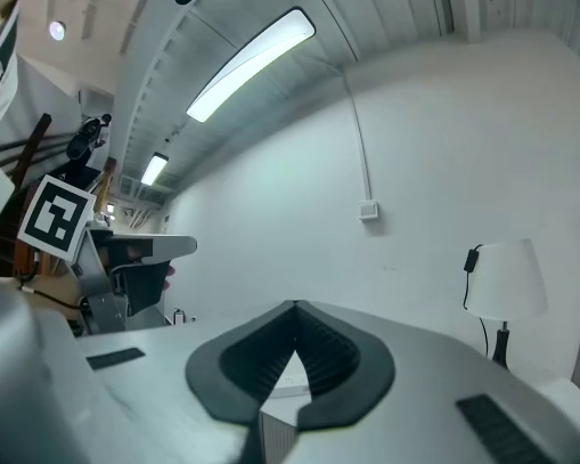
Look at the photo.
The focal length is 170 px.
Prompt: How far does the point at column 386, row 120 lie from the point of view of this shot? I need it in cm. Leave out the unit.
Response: 74.8

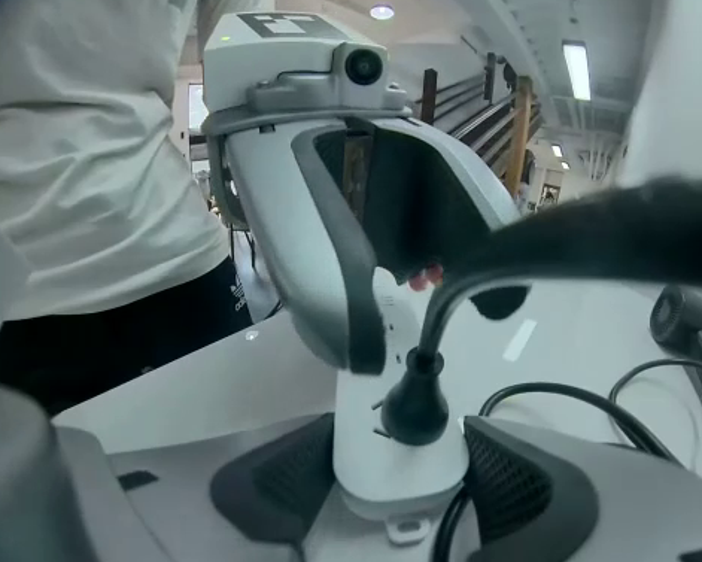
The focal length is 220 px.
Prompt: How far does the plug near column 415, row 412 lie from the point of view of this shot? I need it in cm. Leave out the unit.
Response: 6.4

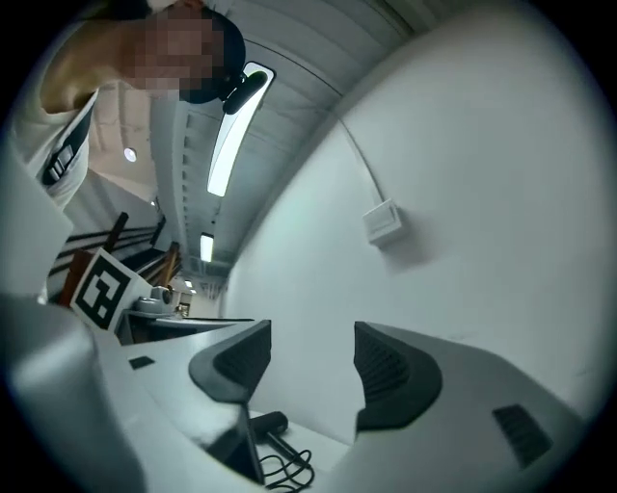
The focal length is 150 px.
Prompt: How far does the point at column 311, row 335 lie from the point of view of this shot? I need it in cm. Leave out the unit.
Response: 44.9

